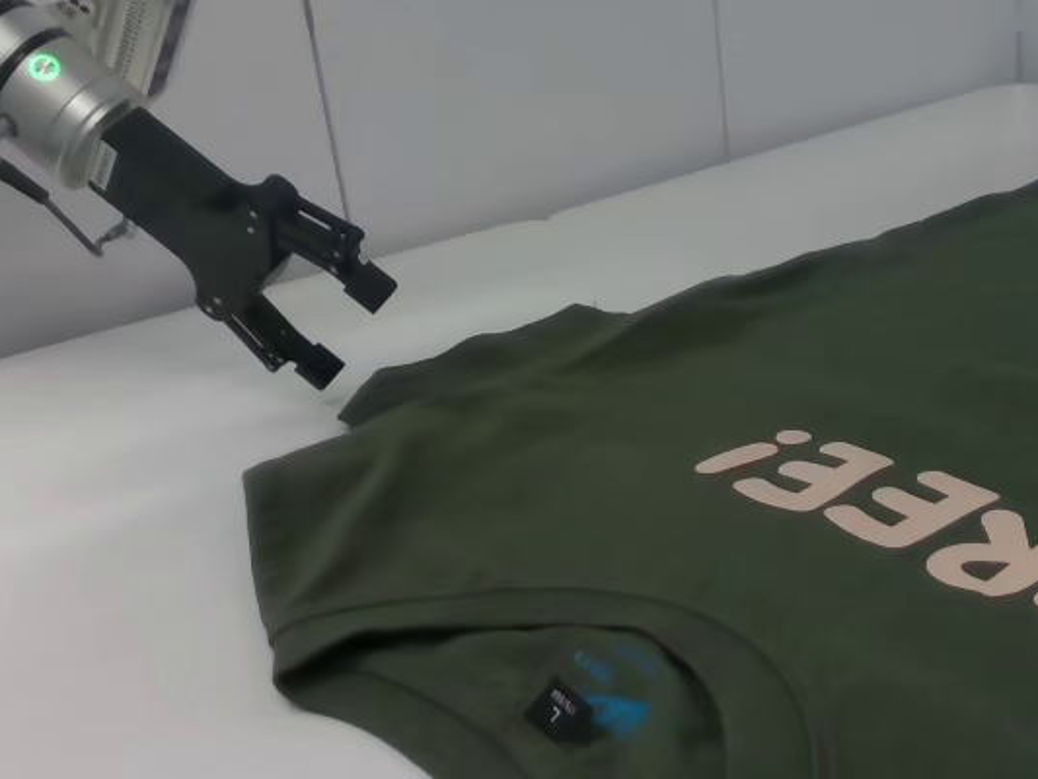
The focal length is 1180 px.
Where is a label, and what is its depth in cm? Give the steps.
Position in the image: (559, 711)
Opposite edges: (549, 738), (581, 698)
Span in pixels = √((581 − 549)² + (738 − 698)²) = 51 px
Real span ≈ 1.4 cm
Distance = focal length × real span ÷ span in pixels = 1180 × 1.4 ÷ 51 = 32.4 cm
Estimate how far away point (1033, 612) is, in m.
0.332
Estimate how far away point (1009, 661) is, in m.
0.311
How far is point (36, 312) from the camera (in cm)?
83.8
